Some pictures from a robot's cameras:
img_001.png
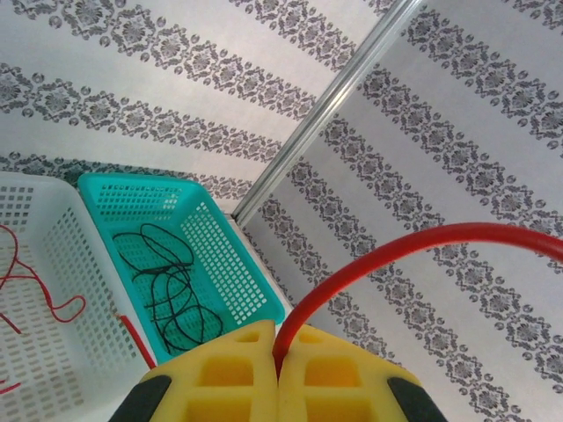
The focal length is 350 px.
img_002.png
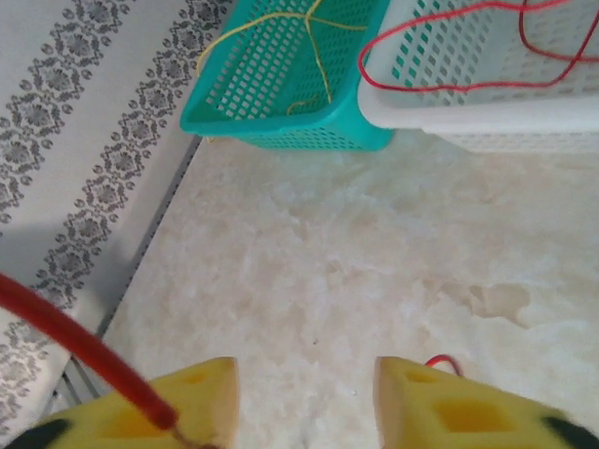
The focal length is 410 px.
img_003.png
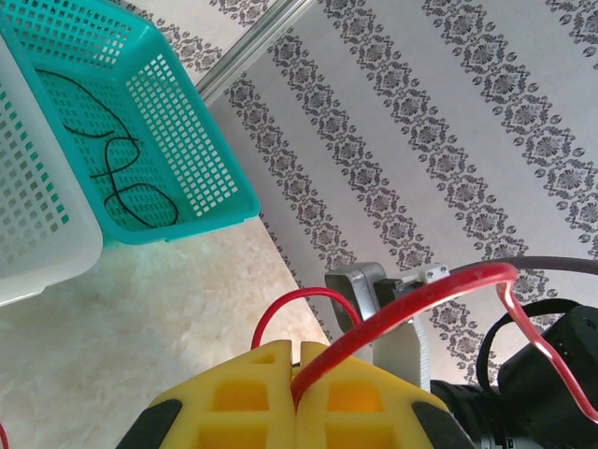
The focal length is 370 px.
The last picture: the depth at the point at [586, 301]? 0.569 metres.
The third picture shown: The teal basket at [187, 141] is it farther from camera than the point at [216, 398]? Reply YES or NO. YES.
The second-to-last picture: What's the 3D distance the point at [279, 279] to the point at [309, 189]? 0.102 metres.
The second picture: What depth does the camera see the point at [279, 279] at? 0.414 metres.
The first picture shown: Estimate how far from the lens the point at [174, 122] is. 0.628 metres.
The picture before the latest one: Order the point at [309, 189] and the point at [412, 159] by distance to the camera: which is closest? The point at [412, 159].
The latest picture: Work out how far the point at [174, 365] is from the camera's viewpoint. 0.419 metres.
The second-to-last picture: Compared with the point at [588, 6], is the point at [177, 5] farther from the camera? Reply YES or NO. YES.
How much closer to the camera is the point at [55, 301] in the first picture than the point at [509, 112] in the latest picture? 0.099 metres.
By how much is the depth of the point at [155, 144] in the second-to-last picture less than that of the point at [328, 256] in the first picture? 0.136 metres.
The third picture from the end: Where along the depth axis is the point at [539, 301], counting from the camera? 0.575 metres.
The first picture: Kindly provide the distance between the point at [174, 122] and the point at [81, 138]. 0.156 metres.
